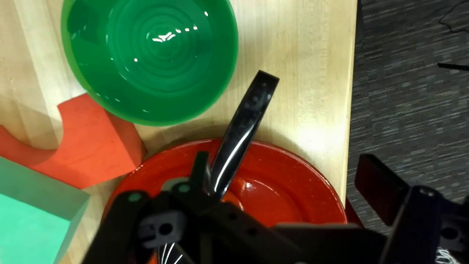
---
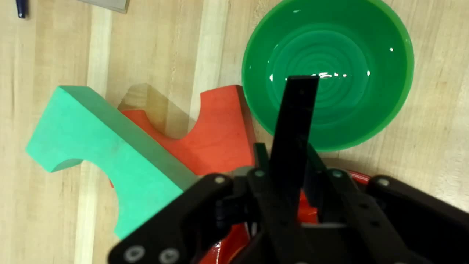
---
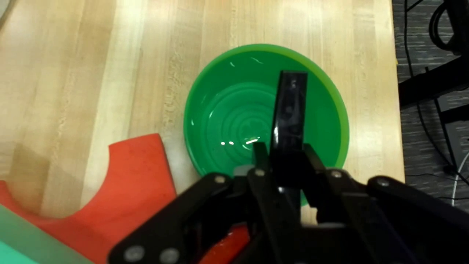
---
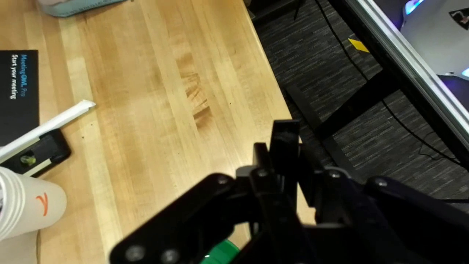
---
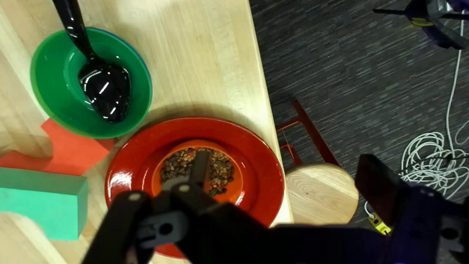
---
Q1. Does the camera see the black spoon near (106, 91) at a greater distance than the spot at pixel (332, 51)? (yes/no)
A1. no

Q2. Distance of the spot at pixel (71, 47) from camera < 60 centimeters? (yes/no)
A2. yes

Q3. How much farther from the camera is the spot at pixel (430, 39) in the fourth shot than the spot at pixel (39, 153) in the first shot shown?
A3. 20.4 centimeters

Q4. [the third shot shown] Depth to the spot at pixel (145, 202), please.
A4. ~18.1 centimeters

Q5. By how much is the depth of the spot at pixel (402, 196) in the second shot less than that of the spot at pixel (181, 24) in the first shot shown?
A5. 11.2 centimeters

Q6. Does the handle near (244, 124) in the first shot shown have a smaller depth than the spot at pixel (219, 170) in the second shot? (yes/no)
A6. yes

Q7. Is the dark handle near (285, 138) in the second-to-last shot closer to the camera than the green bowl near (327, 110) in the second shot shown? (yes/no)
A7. yes

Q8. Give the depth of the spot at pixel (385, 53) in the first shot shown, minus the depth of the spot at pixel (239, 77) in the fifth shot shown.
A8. 89.9 centimeters

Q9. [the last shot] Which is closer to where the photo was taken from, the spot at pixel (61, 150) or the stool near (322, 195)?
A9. the spot at pixel (61, 150)

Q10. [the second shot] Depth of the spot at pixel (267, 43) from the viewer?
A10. ~22.4 centimeters

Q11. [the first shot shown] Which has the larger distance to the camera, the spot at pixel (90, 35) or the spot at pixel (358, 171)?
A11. the spot at pixel (90, 35)

